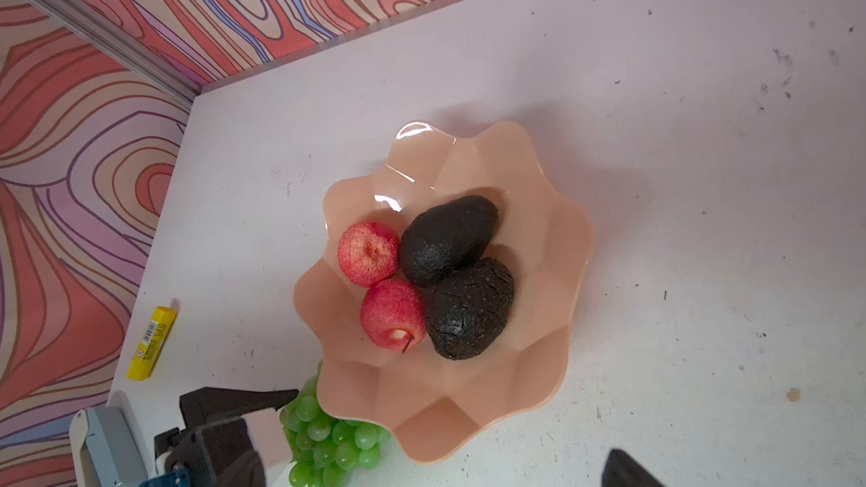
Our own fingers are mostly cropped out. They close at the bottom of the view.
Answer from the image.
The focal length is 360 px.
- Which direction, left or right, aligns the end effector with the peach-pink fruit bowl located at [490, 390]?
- My answer: right.
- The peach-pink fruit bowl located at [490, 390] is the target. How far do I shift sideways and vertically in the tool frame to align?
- It's 4.9 cm right and 11.2 cm down.
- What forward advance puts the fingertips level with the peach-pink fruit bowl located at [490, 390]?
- Close to 13.8 cm.
